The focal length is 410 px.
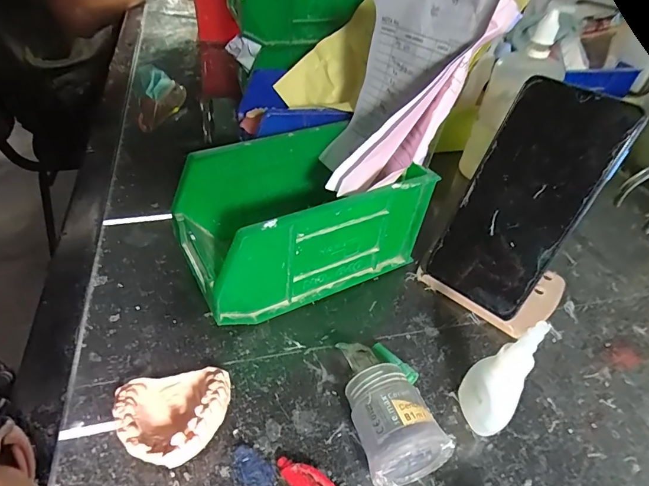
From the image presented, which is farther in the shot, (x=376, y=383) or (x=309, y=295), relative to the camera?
(x=309, y=295)

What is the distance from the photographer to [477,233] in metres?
0.308

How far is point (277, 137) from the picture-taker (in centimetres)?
31.5

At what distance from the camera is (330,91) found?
407mm

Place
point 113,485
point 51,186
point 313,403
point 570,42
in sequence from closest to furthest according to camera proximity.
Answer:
point 113,485, point 313,403, point 570,42, point 51,186

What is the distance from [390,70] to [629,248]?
28.6 centimetres

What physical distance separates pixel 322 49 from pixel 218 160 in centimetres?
19.1

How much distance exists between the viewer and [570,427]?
0.261 metres

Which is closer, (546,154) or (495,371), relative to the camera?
(495,371)

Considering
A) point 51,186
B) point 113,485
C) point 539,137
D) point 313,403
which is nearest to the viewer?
point 113,485

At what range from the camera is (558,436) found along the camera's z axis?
0.842 feet

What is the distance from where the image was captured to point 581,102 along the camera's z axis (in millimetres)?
267

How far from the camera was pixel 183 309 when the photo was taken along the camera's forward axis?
0.297m

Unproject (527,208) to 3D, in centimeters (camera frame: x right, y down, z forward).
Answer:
(13.8, -2.4, 29.0)

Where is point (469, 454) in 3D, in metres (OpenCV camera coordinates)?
(0.083, 0.122, 0.243)

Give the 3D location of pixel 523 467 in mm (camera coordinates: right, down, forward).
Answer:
(113, 129, 242)

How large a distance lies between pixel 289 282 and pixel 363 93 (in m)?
0.160

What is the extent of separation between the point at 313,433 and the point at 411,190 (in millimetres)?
170

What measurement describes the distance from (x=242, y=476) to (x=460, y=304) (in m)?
0.197

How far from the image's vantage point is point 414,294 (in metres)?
0.331

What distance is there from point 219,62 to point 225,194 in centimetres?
54.2

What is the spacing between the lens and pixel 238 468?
0.725ft

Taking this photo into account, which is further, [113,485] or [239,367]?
[239,367]
